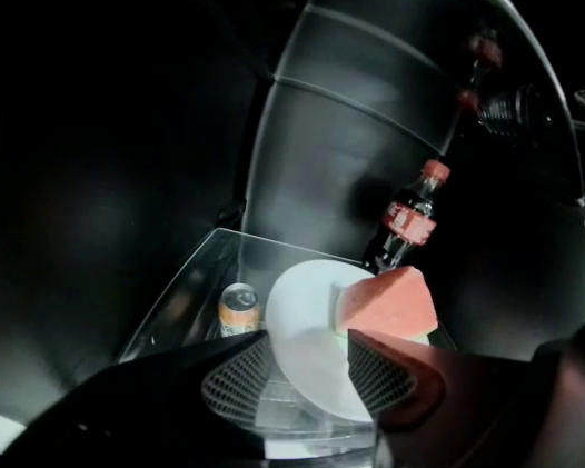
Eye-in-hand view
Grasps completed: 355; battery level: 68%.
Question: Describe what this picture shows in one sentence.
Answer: A gripper reaches toward a white plate with a red watermelon wedge on it, with a small can and a cola bottle nearby in a dark setting.

Question: Along the viewing direction, how far away is the red watermelon wedge at pixel [390, 300]?
Answer: ~10 centimetres

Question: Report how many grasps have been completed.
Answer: 355 grasps have been completed.

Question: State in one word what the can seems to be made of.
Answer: Metal

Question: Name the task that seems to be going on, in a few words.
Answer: Handling a watermelon wedge

Question: Tell me the distance from the viewpoint to the spot at [275, 169].
Answer: ~25 centimetres

